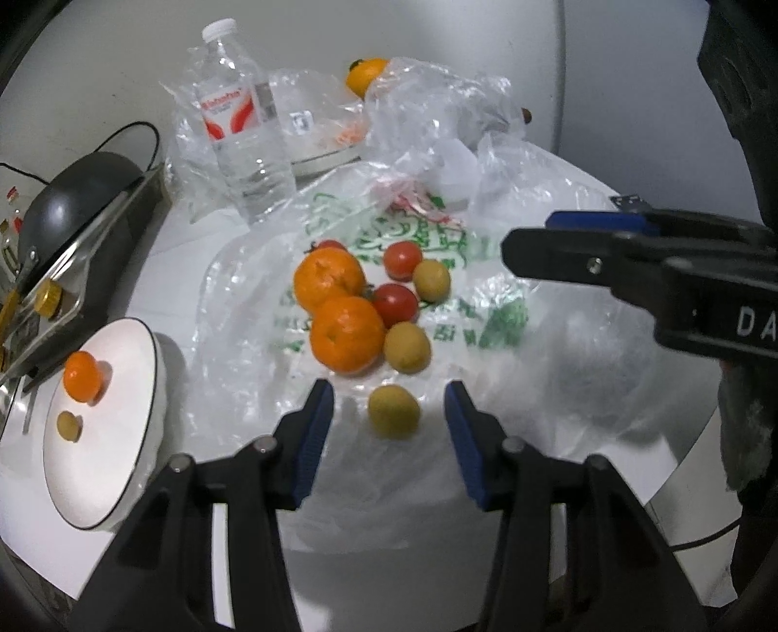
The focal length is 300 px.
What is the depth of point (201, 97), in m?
0.167
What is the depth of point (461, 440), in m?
0.086
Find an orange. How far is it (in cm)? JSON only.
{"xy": [346, 327], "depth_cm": 14.3}
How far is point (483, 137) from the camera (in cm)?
21.9
